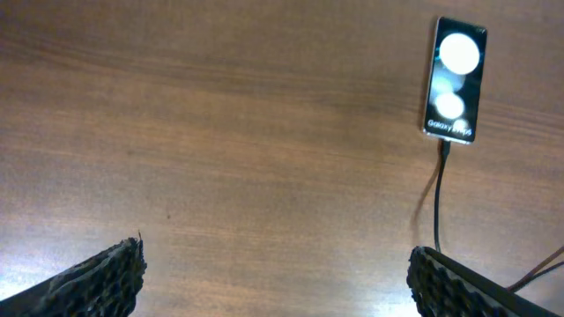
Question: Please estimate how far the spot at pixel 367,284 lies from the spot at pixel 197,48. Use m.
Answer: The actual distance between the spot at pixel 367,284 and the spot at pixel 197,48 is close to 0.354 meters.

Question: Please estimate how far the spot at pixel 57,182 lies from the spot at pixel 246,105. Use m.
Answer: The actual distance between the spot at pixel 57,182 and the spot at pixel 246,105 is close to 0.230 meters.

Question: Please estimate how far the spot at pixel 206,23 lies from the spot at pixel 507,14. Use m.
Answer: The actual distance between the spot at pixel 206,23 and the spot at pixel 507,14 is close to 0.424 meters.

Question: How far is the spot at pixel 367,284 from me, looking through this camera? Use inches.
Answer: The distance between the lens and the spot at pixel 367,284 is 13.3 inches.

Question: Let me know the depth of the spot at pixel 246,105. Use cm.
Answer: The range from the camera to the spot at pixel 246,105 is 35.2 centimeters.

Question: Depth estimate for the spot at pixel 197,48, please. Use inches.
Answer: Relative to the camera, the spot at pixel 197,48 sits at a depth of 14.0 inches.

